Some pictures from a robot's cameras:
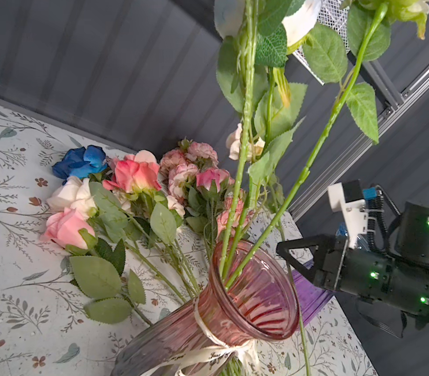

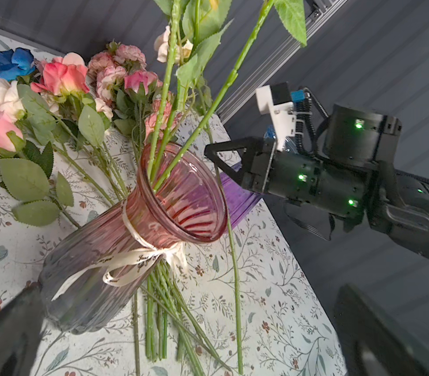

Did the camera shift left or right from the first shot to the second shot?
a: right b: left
a: right
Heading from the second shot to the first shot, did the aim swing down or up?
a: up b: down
a: up
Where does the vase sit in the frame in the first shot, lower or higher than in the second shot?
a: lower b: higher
a: lower
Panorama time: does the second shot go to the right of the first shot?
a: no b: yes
b: yes
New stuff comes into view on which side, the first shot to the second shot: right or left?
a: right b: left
a: right
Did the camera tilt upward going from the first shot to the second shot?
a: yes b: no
b: no
